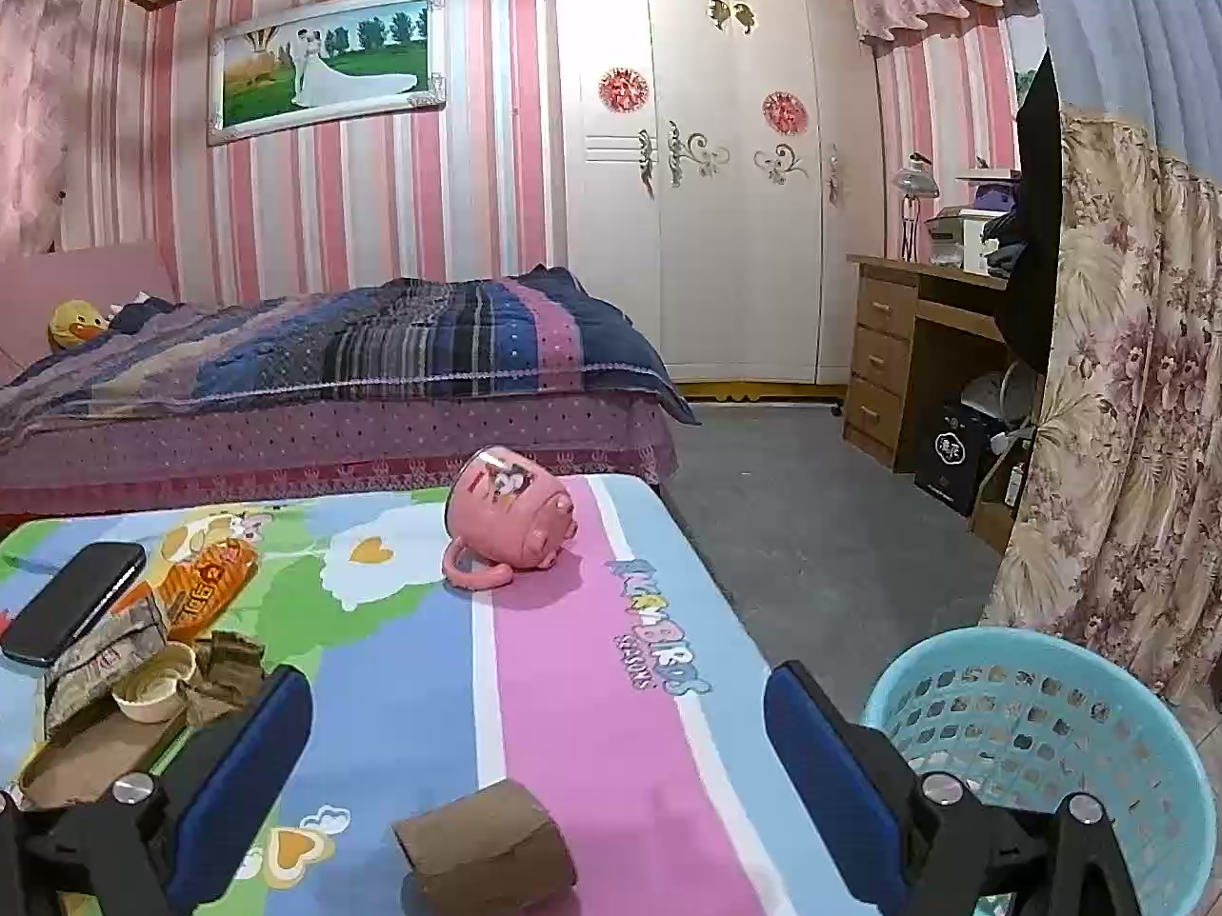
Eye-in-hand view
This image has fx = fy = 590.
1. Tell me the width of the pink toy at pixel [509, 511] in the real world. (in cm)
9 cm.
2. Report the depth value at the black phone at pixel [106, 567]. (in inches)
16 in.
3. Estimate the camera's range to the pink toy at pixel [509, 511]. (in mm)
392 mm.
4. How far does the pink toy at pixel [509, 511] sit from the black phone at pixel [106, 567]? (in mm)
348 mm.
